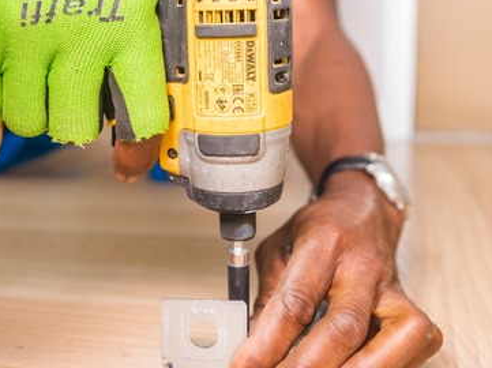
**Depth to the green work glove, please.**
Around 435 millimeters.

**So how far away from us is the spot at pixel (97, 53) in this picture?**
Its depth is about 439 millimeters.

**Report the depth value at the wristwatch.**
Close to 570 millimeters.

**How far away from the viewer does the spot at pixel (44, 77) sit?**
Approximately 450 millimeters.

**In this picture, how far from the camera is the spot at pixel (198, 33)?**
Its depth is about 435 millimeters.

